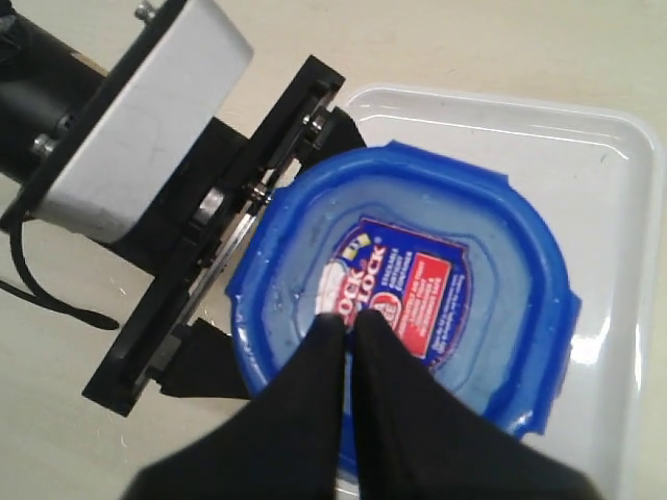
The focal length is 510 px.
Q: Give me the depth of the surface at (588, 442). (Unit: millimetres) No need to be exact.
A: About 267 millimetres
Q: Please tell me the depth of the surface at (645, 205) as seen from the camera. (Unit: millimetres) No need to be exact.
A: About 291 millimetres
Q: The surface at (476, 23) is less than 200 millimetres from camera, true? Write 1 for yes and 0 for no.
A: 0
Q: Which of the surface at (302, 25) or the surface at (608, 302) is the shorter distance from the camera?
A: The surface at (608, 302)
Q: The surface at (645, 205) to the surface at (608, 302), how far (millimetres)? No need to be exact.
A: About 59 millimetres
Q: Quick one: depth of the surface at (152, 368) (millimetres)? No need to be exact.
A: About 163 millimetres
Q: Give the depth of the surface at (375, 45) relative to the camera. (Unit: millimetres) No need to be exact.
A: About 347 millimetres
